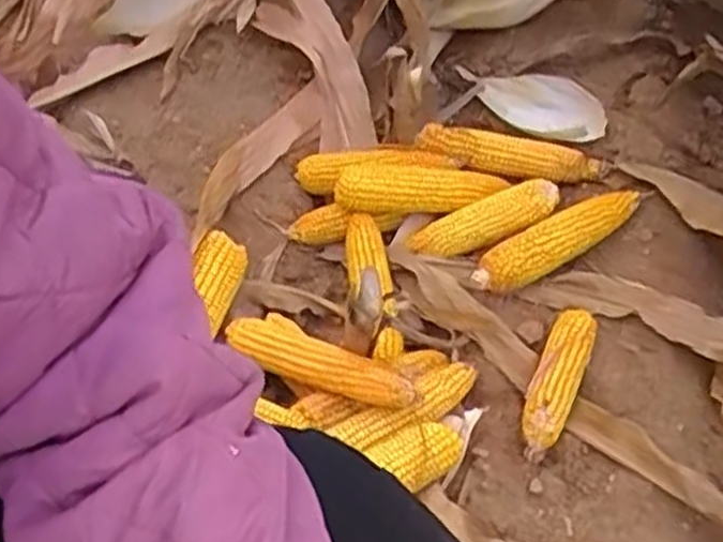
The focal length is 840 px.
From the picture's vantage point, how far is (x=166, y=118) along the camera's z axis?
1075 mm

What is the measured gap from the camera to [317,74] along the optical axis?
1096 mm

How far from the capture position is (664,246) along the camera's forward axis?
36.76 inches

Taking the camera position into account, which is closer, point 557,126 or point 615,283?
point 615,283

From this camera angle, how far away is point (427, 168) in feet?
3.241

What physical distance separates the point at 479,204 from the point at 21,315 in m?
0.726

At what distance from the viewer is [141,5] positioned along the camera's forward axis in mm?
1204

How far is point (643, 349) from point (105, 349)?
661mm

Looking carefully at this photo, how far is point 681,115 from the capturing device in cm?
103.7

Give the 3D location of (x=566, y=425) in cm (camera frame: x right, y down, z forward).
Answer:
(19.9, 15.0, 81.8)

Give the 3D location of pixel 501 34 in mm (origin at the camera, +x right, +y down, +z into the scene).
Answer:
(190, -320, 1141)

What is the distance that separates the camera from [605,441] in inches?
31.42

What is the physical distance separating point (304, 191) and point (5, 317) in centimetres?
77.2

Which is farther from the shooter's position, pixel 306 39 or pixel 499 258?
pixel 306 39

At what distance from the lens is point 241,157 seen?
3.434ft

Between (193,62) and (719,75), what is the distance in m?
0.677

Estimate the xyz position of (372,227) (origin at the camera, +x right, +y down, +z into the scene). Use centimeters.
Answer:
(1.2, -5.0, 97.6)

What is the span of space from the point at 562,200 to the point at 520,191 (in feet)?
0.290

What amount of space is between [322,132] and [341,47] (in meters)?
0.111

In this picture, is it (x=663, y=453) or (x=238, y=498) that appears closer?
(x=238, y=498)

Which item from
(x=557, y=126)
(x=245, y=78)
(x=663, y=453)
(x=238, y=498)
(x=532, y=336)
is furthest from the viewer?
(x=245, y=78)

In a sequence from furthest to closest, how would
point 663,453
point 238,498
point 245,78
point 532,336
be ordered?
point 245,78, point 532,336, point 663,453, point 238,498

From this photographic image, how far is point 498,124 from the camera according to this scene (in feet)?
3.432
